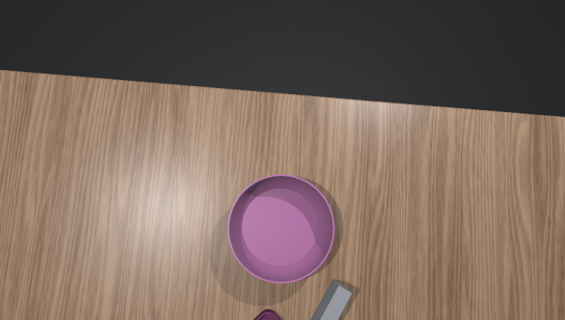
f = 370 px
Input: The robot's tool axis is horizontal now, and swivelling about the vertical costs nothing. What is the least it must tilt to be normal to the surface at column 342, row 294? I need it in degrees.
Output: 90°
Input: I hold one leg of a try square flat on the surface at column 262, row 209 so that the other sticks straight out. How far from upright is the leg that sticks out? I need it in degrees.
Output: 0°
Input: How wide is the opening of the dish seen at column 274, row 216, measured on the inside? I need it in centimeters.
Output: 11.7 cm
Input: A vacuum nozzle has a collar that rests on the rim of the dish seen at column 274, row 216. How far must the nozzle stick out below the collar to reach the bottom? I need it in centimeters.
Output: 3.4 cm
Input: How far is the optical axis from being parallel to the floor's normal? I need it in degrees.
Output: 8°
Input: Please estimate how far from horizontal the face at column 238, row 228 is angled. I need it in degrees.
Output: 57°
